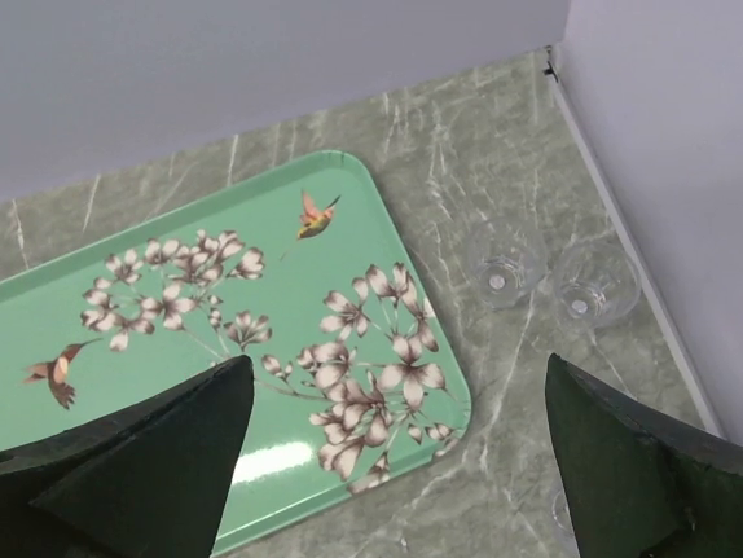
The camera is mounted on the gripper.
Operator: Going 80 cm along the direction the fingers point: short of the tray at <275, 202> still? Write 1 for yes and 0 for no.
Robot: 0
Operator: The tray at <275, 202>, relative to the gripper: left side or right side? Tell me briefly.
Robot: The answer is left.
